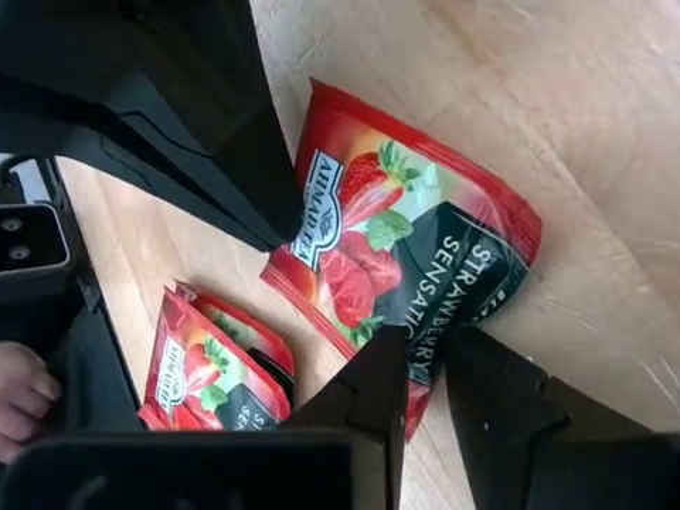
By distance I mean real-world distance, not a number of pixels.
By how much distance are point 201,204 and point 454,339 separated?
0.06m

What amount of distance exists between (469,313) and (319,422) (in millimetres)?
43

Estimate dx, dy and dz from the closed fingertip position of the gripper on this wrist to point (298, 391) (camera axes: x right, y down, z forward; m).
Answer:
(-0.034, 0.023, 0.036)

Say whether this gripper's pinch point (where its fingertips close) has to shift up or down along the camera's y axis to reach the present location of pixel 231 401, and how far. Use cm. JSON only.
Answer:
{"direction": "down", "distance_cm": 2.8}

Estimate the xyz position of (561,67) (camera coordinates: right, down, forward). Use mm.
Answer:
(42, -35, 82)

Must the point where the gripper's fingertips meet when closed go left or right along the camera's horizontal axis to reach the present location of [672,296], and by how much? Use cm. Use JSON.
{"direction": "right", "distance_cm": 3.8}

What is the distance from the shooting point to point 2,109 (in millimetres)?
91

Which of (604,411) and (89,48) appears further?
(89,48)

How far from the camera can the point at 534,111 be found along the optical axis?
0.09 meters

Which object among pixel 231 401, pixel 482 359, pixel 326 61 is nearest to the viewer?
pixel 482 359

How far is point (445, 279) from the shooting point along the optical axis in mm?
89

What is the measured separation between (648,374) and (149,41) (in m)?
0.11

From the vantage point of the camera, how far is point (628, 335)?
3.17 inches

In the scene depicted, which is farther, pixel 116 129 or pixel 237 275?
pixel 237 275

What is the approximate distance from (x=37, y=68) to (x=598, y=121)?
0.321ft

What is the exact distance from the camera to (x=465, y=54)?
93mm

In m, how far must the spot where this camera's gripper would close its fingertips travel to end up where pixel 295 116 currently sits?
0.07

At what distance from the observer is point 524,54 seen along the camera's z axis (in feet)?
0.28

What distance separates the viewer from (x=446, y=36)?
0.312 ft

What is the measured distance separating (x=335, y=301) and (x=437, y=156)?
0.04 meters

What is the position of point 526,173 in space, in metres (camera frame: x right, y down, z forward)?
(0.037, -0.016, 0.088)

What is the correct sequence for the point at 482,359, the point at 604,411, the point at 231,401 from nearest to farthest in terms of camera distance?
1. the point at 604,411
2. the point at 482,359
3. the point at 231,401

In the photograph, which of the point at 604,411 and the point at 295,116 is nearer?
the point at 604,411

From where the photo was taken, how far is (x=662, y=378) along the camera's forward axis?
7.8cm

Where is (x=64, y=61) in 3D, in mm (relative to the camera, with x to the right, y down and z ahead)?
(-47, -33, 82)

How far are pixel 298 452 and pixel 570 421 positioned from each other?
41mm

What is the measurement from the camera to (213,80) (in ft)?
0.30
